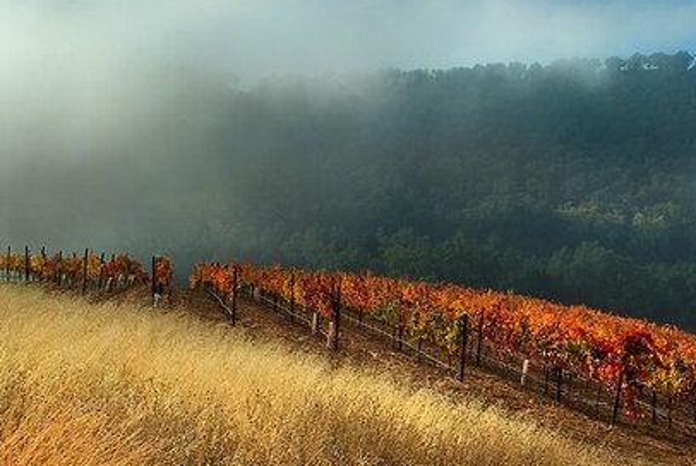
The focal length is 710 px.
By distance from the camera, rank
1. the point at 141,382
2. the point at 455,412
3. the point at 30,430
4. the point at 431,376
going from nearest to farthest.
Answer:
the point at 30,430, the point at 141,382, the point at 455,412, the point at 431,376

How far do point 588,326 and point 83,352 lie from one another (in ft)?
70.3

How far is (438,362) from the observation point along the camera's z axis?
2373cm

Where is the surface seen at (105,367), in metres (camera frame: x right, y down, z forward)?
(-3.04, 1.68, 8.80)

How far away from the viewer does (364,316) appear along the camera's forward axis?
110ft

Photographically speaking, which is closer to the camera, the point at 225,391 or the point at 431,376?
the point at 225,391

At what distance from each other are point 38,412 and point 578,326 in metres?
22.5

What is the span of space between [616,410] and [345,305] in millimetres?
15039

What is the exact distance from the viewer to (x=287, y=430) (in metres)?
7.23

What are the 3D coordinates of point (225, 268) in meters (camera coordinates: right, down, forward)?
(-7.52, 2.10, 42.98)

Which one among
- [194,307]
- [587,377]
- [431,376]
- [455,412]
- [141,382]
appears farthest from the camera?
[194,307]

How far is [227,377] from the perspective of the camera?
992cm

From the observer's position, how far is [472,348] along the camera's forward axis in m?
28.3

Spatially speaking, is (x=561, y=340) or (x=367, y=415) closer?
(x=367, y=415)

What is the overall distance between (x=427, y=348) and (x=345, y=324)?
4.96 meters

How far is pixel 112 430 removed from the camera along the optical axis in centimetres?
558

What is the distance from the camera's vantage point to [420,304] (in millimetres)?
27307

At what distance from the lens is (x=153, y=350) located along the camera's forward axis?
1144 centimetres

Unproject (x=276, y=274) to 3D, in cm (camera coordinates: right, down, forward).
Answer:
(-380, 215, 3722)

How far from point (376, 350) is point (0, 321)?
46.6 feet

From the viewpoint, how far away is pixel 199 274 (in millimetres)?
44235

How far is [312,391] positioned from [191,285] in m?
36.0

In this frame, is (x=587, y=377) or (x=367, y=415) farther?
(x=587, y=377)
